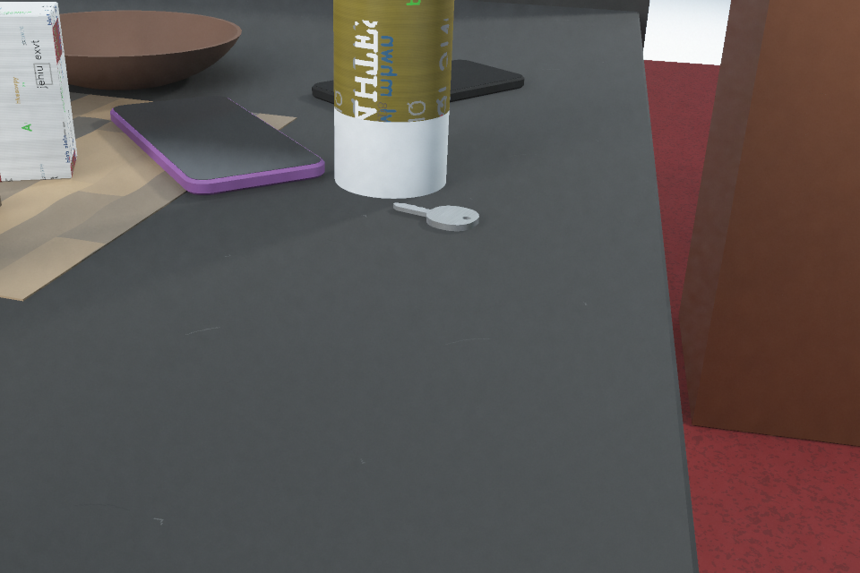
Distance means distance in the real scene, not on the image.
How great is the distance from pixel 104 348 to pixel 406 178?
195mm

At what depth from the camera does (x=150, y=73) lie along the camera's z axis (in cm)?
63.3

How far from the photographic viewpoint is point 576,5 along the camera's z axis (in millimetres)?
1053

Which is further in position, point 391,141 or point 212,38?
point 212,38

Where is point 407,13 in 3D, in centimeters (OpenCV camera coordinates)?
(-1.1, -12.8, 45.1)

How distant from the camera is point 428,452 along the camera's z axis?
29.1 centimetres

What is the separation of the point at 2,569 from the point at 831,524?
1574 millimetres

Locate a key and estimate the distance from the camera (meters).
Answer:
[443, 216], 0.461 meters

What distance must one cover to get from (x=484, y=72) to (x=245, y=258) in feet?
1.166

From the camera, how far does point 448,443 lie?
0.296m

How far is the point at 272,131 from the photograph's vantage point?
0.559 m

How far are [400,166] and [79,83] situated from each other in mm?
282

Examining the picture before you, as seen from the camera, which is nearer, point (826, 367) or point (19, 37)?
point (19, 37)

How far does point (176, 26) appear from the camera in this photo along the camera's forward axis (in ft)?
2.466

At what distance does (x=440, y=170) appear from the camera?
0.500 meters

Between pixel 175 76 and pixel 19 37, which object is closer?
pixel 19 37

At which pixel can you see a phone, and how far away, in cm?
(215, 145), 53.0 cm

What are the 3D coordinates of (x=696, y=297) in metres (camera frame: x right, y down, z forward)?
(0.544, 0.023, 1.956)

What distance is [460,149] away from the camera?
0.571 m
